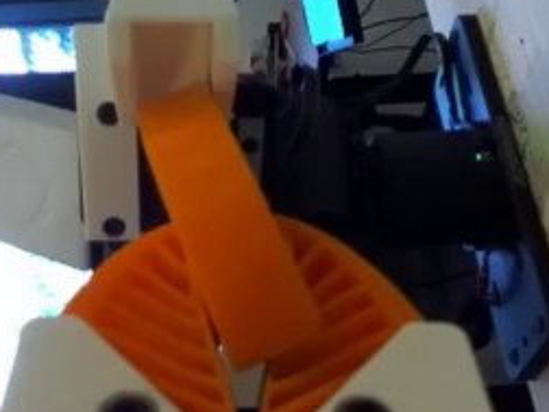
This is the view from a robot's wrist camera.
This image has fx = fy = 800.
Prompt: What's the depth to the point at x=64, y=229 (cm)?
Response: Approx. 29.0 cm.

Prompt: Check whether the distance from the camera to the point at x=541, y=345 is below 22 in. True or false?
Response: True.

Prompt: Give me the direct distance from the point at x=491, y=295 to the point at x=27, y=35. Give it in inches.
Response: Approx. 115.4 in.

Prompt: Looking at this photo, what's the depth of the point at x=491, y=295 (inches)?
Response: Approx. 17.6 in.

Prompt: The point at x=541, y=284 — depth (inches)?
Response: Approx. 14.9 in.

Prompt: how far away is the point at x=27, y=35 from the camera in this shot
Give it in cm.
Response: Approx. 307.1 cm.

